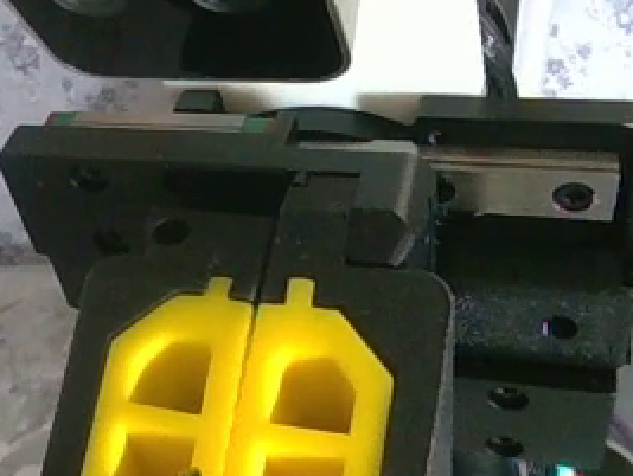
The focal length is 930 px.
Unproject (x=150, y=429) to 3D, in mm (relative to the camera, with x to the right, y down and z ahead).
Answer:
(-22, 25, 122)

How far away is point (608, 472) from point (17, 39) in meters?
0.524

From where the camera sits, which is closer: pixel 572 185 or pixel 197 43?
pixel 197 43

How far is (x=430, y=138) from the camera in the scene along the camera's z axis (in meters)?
0.148

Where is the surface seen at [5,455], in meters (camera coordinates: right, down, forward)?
(-0.192, 0.135, 0.555)

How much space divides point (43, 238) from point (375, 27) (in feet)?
0.221

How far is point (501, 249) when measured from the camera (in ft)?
0.517

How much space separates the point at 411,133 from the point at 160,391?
0.188ft

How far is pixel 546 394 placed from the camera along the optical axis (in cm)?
16.3

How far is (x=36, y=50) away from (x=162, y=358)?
654 millimetres

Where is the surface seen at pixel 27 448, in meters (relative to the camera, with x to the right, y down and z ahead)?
(-0.180, 0.131, 0.559)

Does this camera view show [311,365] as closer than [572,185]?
Yes

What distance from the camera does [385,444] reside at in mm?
118

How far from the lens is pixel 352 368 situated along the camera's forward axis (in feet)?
0.398

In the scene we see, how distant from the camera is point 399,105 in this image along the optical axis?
0.500ft

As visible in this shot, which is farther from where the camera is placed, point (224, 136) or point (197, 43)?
point (224, 136)

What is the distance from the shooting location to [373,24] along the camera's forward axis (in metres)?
0.138

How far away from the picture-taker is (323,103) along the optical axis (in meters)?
0.157

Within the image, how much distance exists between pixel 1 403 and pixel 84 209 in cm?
49.0

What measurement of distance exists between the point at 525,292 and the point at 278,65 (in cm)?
6.0

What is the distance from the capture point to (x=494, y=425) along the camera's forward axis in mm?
171
